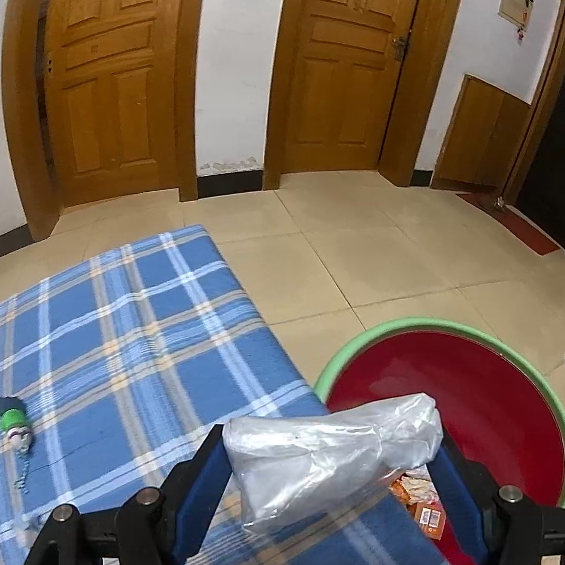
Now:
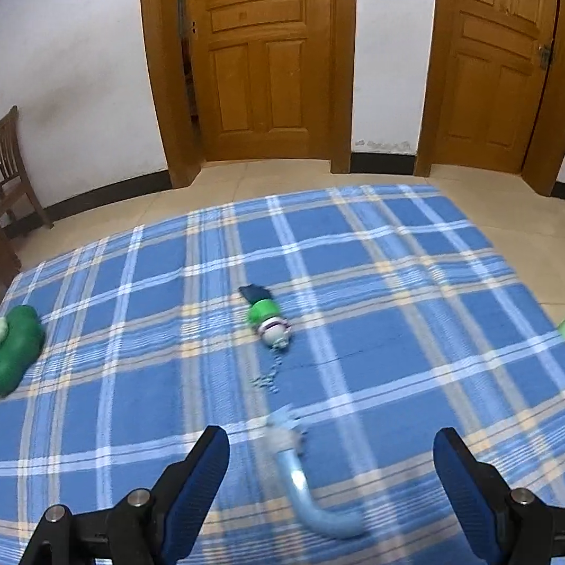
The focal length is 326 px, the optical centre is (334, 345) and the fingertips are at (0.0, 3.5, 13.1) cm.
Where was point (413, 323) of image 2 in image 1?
[122, 410]
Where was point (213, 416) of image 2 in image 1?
out of view
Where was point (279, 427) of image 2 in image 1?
[17, 528]
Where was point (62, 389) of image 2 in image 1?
out of view
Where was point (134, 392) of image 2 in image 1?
out of view
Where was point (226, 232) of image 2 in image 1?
[7, 329]
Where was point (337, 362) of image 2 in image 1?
[62, 461]
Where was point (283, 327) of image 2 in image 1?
[20, 436]
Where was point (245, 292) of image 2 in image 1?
out of view
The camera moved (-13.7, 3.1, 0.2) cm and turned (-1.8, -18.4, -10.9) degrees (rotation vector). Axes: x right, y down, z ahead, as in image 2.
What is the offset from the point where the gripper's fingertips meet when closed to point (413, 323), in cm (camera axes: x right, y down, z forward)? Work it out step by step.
Match in image 1: (122, 410)
Lens distortion: too large to triangulate
Depth by eye: about 21.9 cm
Right of the camera: about 5.5 cm
Down from the camera: about -1.5 cm
From the fingertips = (right, down, depth) - fingertips = (5.5, -1.5, 21.9) - (0.0, 3.5, 13.1) = (5.5, -5.0, 8.8) cm
Between the fingers? no
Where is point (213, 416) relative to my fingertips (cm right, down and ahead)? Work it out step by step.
Match in image 1: out of view, so can't triangulate
Depth by eye: about 17.7 cm
Right of the camera: about -7.0 cm
Down from the camera: about 4.1 cm
From the fingertips = (right, down, depth) - fingertips = (-7.0, 4.1, 17.7) - (0.0, 3.5, 13.1) = (-7.0, 0.6, 4.6) cm
Between the fingers? no
